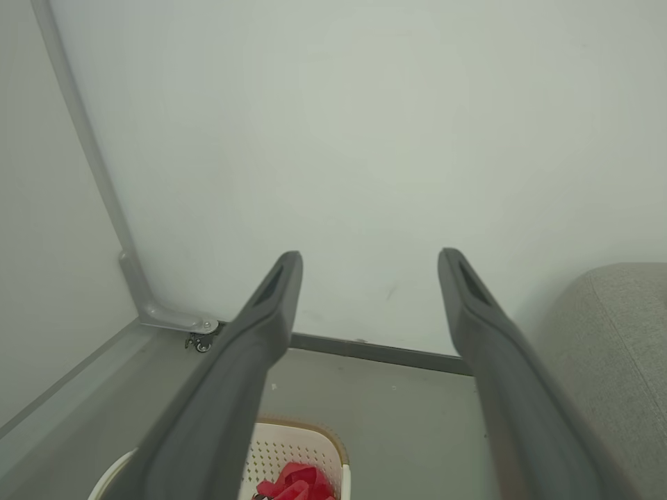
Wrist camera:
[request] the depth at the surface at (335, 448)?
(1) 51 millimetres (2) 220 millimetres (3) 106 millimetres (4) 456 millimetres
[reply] (4)
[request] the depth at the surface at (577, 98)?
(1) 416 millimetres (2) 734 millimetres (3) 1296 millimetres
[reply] (1)
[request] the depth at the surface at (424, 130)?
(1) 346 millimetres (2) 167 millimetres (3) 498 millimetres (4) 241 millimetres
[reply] (3)
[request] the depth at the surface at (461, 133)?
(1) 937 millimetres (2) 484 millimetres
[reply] (2)
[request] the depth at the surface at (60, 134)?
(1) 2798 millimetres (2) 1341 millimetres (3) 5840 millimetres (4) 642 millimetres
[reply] (4)
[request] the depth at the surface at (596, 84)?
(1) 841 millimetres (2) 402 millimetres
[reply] (2)
